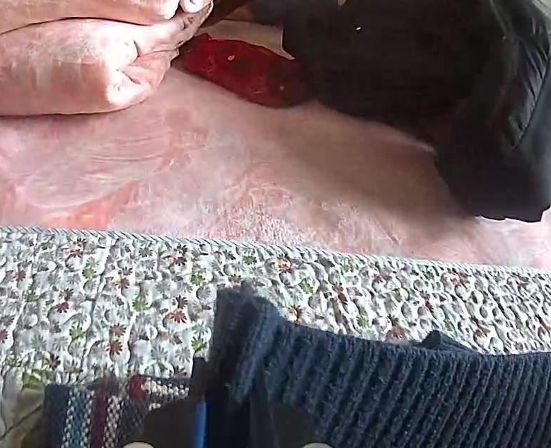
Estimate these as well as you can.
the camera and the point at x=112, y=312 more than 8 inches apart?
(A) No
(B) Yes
B
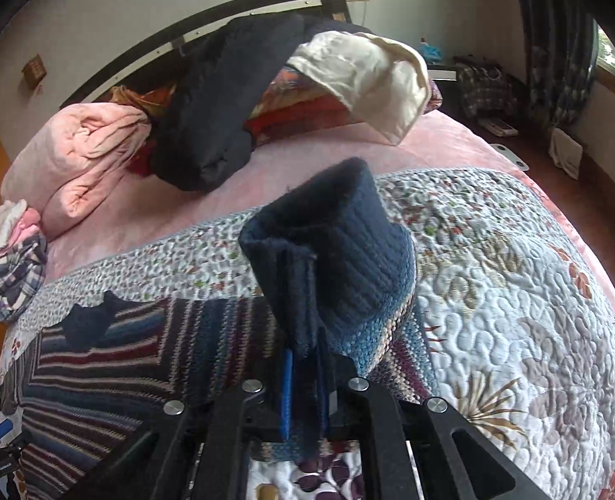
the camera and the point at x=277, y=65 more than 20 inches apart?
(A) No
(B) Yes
A
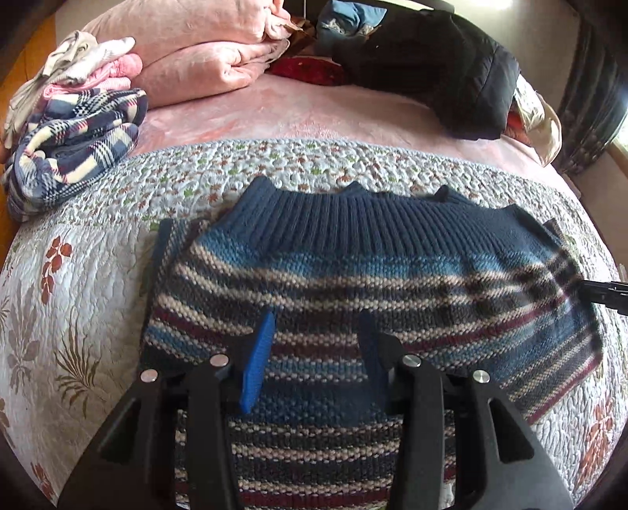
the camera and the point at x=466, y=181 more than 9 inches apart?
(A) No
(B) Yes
B
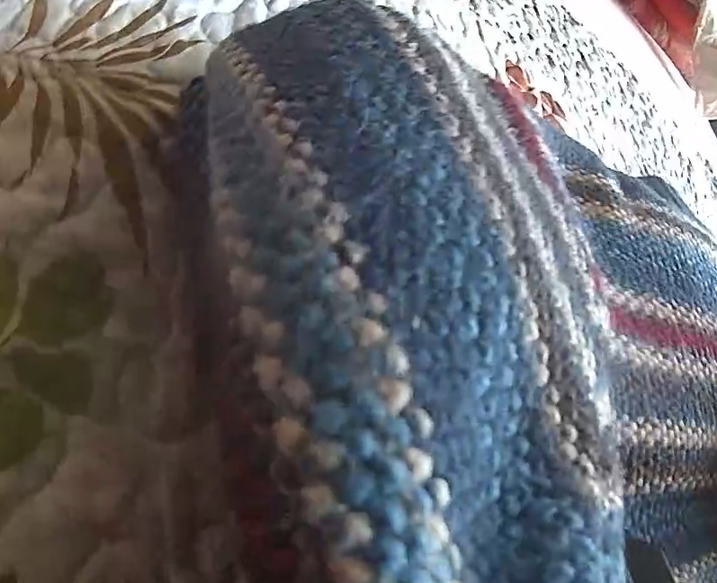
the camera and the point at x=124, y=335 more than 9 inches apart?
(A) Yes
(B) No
B
